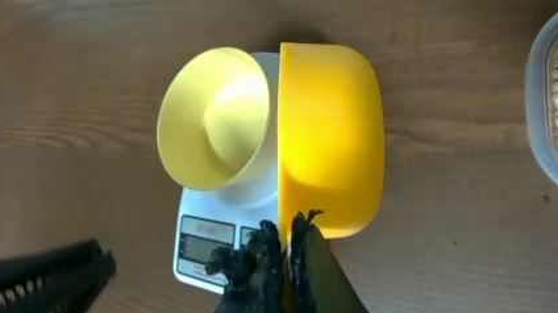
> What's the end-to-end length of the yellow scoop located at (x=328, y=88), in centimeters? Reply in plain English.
I'd guess 5.4 centimeters.
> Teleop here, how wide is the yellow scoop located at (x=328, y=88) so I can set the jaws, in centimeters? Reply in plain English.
I'd estimate 2.9 centimeters.
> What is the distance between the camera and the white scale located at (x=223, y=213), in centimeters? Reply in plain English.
The depth is 38.8 centimeters.
